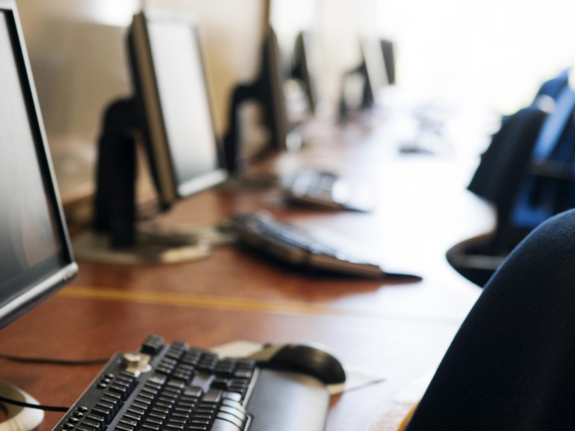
Query: 9 centimeters: is the monitor stand at <123, 202> wider than that?
Result: yep
Query: How much does the computer mouse at <302, 361> measure along its longest side? Round it. Reply in plain English.
Result: At its longest, the computer mouse at <302, 361> measures roughly 11 centimeters.
Query: Tell me which of the computer mouse at <302, 361> and the monitor stand at <123, 202> sits nearer to the lens. Reply in plain English.
Result: Between the computer mouse at <302, 361> and the monitor stand at <123, 202>, the one more in the foreground is the computer mouse.
